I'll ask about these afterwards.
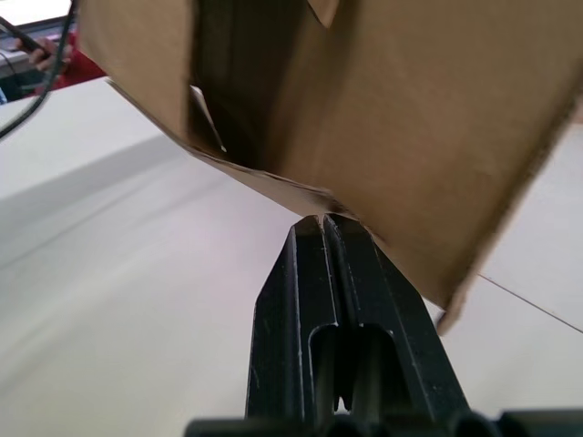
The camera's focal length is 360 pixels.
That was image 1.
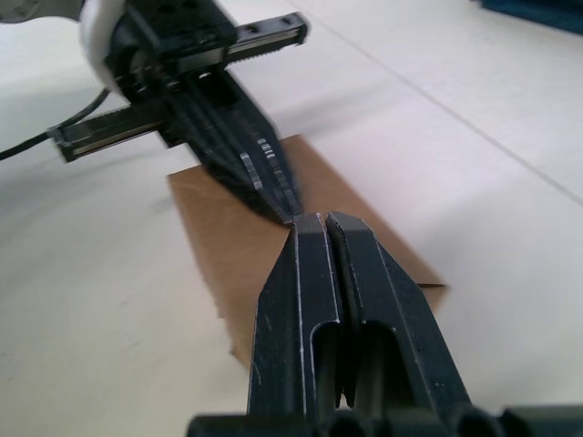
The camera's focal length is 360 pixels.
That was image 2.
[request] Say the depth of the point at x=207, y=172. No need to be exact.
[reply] Around 15 cm
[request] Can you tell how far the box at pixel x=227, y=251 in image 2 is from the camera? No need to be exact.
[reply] Around 13 cm
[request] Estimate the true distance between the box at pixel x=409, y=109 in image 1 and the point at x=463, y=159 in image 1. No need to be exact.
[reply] Around 2 cm
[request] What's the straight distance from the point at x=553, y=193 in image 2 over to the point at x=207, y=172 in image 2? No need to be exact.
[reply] Around 22 cm
